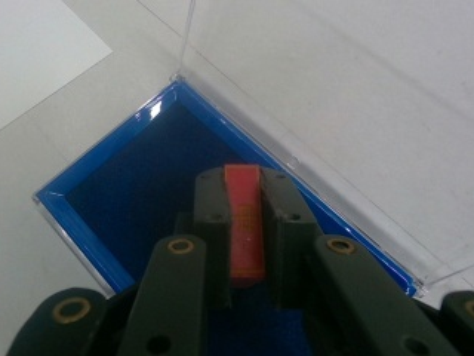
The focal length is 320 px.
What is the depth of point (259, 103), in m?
0.17
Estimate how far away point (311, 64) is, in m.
0.17
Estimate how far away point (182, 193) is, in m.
0.14
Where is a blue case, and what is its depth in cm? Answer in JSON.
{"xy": [122, 178], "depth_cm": 13.7}
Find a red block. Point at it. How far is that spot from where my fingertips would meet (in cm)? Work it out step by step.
Where the fingertips would meet: pixel (236, 196), depth ≈ 11.2 cm
Red block: pixel (242, 223), depth ≈ 9.3 cm
Forward = object depth − fingertip depth = 9.3 − 11.2 = -1.9 cm
Right of the fingertips ≈ 0.0 cm
Down from the fingertips ≈ 0.7 cm
Total distance = √(forward² + right² + down²) = √((-1.9)² + 0.0² + 0.7²) = 2.0 cm
